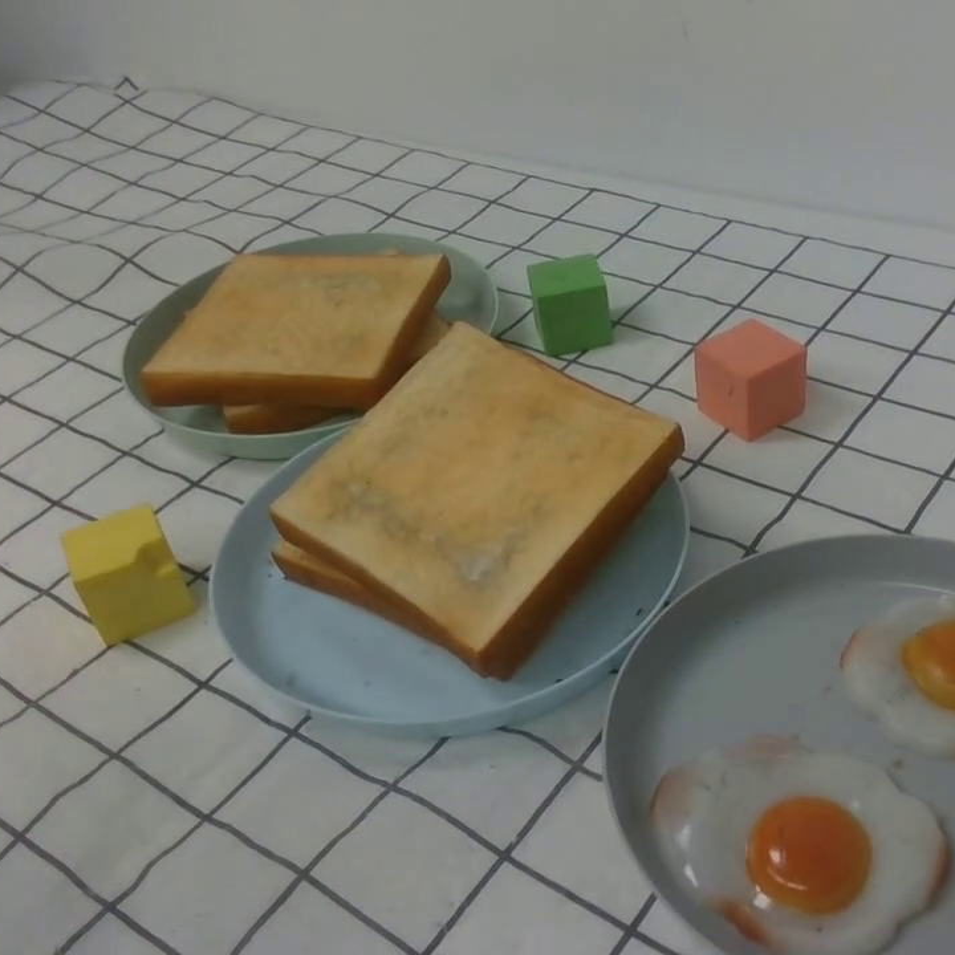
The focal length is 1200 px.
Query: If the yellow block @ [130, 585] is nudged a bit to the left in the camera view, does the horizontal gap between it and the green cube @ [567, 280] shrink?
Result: no
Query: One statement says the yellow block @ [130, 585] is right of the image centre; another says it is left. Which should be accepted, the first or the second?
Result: the second
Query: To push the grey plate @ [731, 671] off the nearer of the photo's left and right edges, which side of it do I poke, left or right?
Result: left
